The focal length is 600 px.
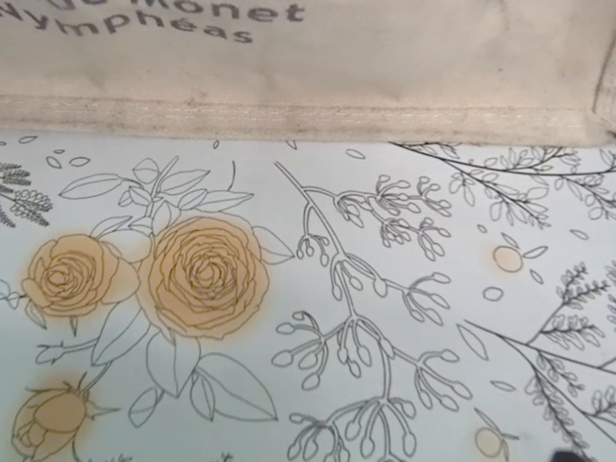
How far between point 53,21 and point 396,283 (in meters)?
0.128

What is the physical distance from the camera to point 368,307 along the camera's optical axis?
19.0cm

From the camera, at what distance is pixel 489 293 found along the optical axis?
19.8cm

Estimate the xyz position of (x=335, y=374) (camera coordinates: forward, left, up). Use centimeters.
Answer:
(17.9, -0.7, -3.7)

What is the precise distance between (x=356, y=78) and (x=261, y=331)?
8.0cm

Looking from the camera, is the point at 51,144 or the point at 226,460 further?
the point at 51,144

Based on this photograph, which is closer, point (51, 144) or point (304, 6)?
point (304, 6)

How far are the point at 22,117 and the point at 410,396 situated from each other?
0.151 metres

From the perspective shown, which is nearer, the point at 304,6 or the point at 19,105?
the point at 304,6

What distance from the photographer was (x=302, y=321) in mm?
184

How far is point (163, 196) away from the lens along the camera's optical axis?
0.197 m

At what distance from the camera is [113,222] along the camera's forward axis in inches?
7.51

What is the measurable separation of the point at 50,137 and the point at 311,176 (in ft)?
0.308

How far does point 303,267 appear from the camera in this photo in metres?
0.193

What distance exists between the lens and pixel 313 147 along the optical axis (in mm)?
216

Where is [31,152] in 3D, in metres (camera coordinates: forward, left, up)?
(0.198, 0.097, 0.025)

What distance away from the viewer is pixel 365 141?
220 millimetres
